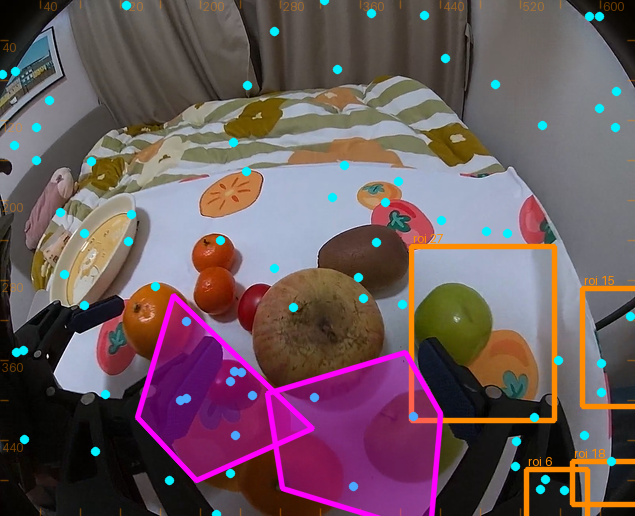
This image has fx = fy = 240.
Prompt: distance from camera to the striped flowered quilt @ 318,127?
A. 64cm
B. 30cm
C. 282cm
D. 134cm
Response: A

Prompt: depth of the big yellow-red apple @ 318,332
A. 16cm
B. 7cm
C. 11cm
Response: C

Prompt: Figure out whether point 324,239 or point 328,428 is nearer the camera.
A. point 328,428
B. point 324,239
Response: A

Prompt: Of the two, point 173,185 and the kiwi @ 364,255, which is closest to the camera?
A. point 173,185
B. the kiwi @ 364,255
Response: B

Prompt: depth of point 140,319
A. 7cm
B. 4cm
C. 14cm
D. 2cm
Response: C

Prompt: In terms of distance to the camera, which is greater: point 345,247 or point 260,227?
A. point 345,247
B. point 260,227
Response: B

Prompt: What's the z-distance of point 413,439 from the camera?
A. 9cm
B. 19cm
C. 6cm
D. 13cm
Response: A

